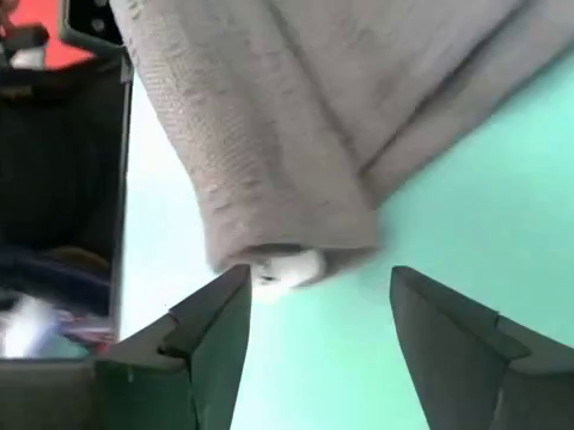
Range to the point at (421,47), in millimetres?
156 mm
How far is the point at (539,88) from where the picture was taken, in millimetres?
132 mm
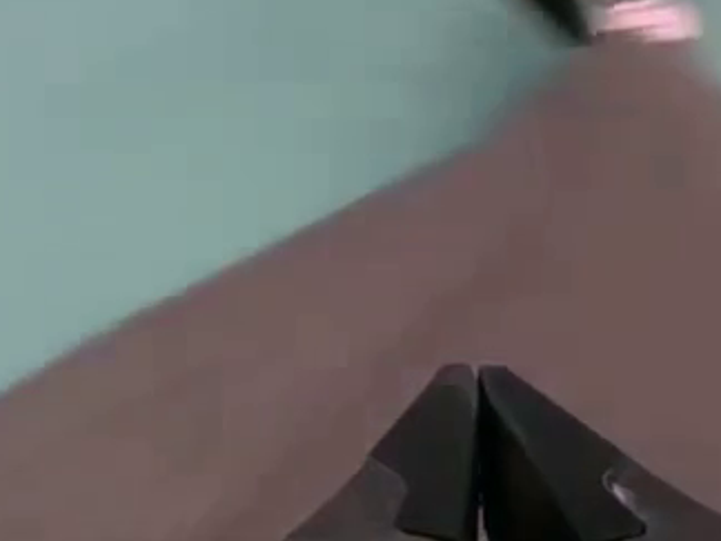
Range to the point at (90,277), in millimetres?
284 mm
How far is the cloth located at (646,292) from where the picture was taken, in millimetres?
254 mm
